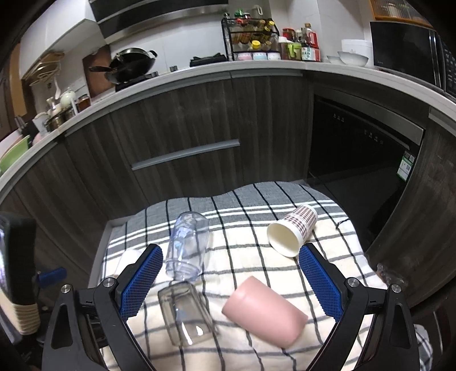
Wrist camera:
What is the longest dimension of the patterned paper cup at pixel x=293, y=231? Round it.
It measures roughly 11 cm.
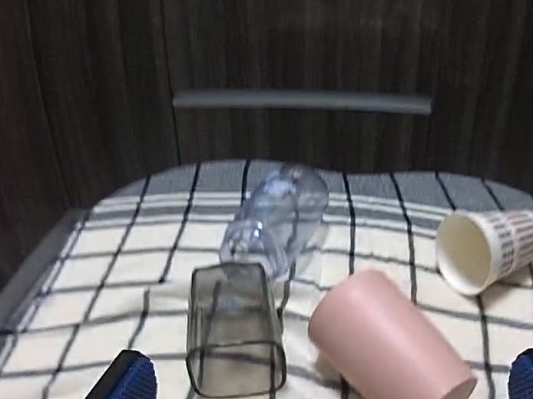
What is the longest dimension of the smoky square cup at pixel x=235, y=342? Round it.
It measures roughly 10 cm.
